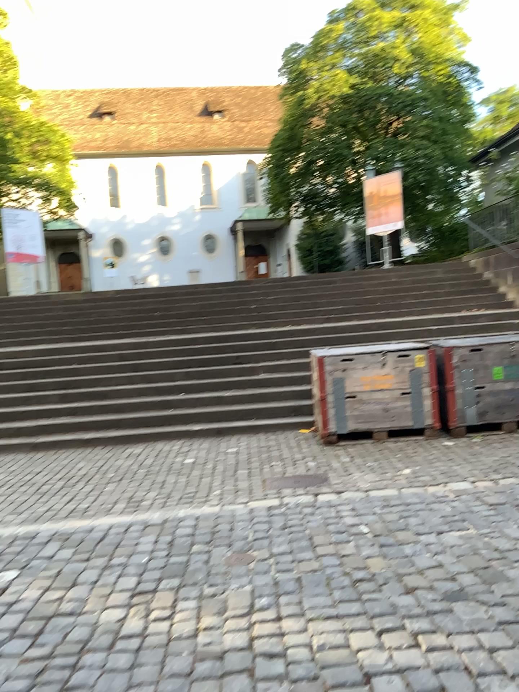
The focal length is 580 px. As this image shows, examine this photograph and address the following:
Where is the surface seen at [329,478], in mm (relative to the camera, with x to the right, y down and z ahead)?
(618, 1212, 4980)

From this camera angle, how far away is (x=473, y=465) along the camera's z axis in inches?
192

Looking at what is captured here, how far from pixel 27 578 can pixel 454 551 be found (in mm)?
2477

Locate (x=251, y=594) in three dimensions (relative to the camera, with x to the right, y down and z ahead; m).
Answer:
(-0.04, 1.32, 2.96)

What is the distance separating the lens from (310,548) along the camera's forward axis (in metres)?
3.53

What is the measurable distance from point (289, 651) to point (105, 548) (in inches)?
71.8

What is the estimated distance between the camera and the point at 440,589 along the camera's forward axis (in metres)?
2.82

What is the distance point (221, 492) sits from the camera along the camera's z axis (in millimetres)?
4891

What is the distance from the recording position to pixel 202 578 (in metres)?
3.21

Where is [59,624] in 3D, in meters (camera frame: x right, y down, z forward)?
(-0.97, 1.39, 2.80)

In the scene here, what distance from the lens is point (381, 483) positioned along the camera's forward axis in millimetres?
4676

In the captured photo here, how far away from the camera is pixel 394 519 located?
12.7 feet

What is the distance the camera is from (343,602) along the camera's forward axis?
2.78 metres

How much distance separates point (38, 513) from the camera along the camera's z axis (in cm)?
458
